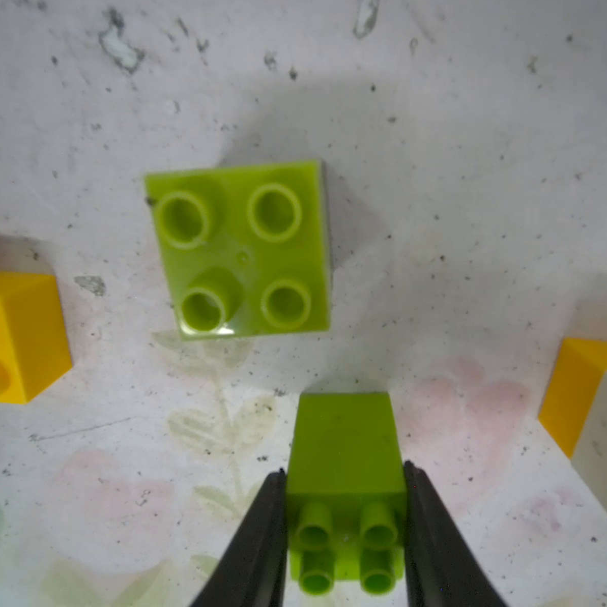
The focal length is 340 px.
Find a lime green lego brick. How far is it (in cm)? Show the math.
Location: (241, 222)
Edges: (161, 257), (328, 245)
Apparent span = sqrt((328 - 161)^2 + (257 - 245)^2) = 167 px
True span: about 3.1 cm
Distance from the camera = focal length * true span / apparent span = 340 * 3.1 / 167 = 6.3 cm
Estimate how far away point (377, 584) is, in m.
0.094
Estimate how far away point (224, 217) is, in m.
0.062
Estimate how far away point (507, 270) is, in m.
0.106
